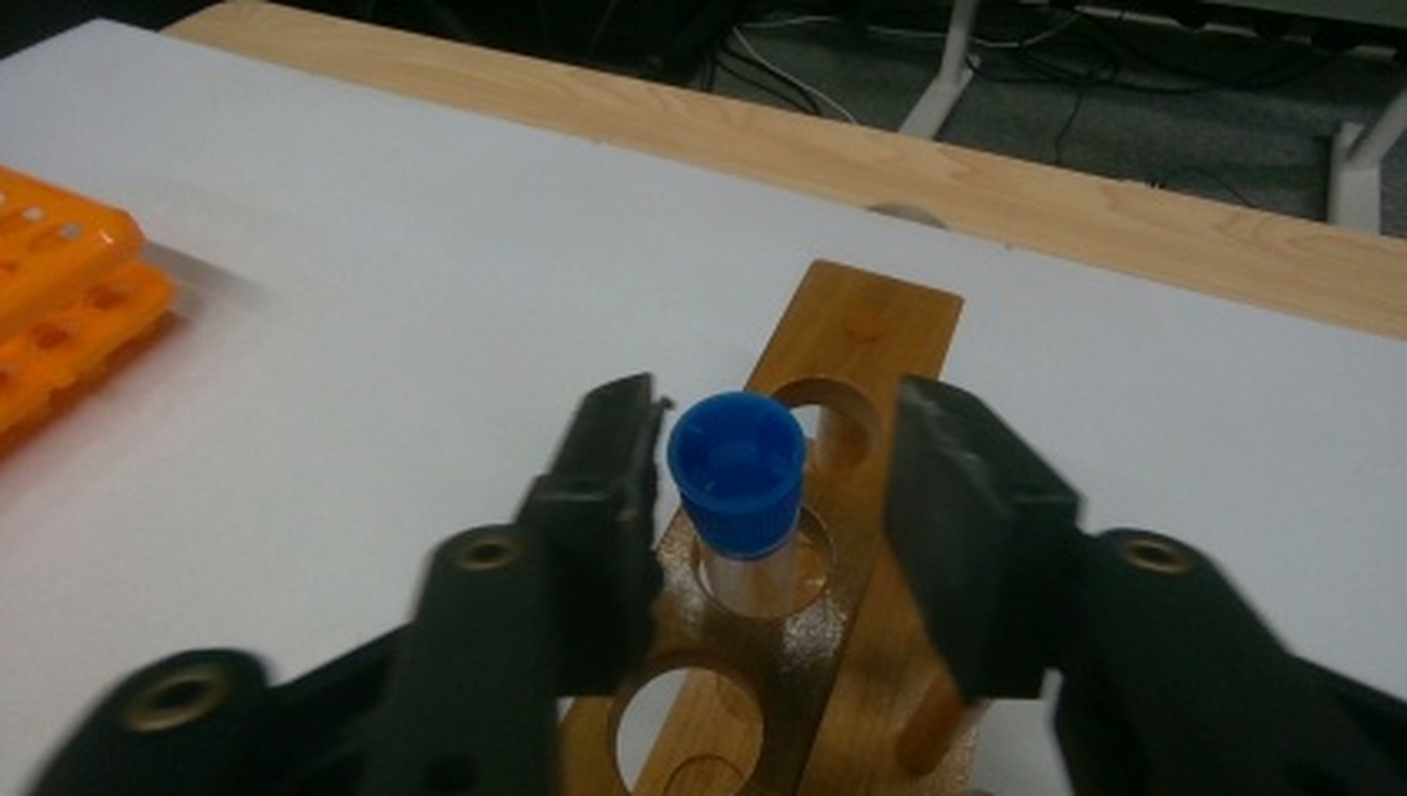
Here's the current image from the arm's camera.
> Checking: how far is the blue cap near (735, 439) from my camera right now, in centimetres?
7.5
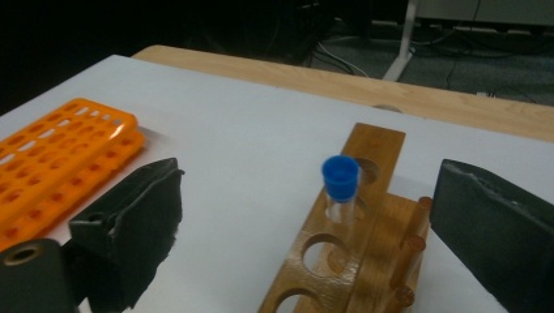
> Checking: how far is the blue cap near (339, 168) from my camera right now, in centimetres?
12.7
